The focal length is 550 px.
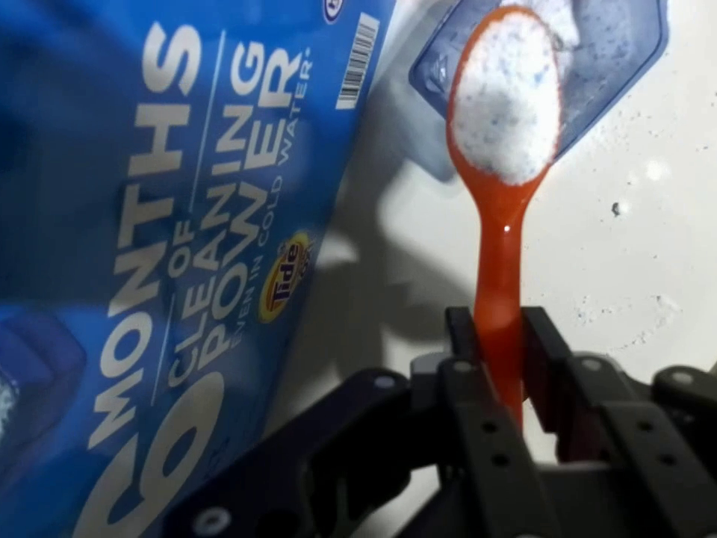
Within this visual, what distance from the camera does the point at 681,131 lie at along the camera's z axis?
9.18 inches

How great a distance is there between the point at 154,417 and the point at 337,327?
13.2cm

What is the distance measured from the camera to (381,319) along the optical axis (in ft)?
0.993

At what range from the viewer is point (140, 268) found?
0.154 m

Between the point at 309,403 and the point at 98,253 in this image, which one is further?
the point at 309,403

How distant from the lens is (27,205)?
0.372 ft

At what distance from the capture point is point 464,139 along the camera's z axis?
0.158 metres

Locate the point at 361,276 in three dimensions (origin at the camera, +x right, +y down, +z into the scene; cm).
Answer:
(0.2, 0.4, 29.7)

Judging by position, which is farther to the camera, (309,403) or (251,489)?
(309,403)

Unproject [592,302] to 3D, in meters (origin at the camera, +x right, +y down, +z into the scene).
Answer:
(0.118, 0.017, 0.267)

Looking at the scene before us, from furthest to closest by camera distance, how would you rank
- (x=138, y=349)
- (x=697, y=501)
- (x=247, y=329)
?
(x=247, y=329)
(x=138, y=349)
(x=697, y=501)

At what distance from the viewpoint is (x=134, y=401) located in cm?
17.7

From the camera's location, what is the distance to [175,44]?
0.435 feet

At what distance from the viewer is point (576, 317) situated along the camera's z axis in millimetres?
272

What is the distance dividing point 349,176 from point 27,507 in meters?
0.189

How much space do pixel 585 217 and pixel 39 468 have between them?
0.233m

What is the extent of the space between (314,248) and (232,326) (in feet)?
0.245

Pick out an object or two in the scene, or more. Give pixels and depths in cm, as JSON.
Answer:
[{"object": "orange spoon", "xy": [499, 232], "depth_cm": 16.0}]
